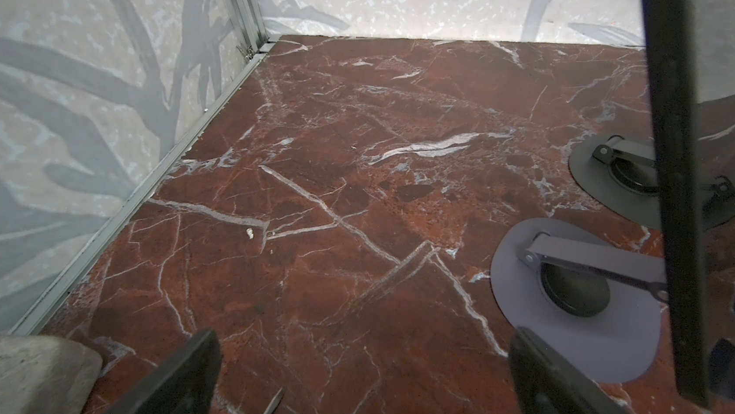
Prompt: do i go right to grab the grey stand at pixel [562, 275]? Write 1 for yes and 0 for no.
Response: 1

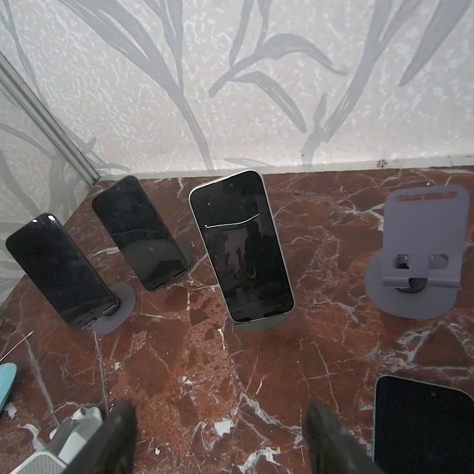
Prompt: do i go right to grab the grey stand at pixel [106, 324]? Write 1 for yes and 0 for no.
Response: 0

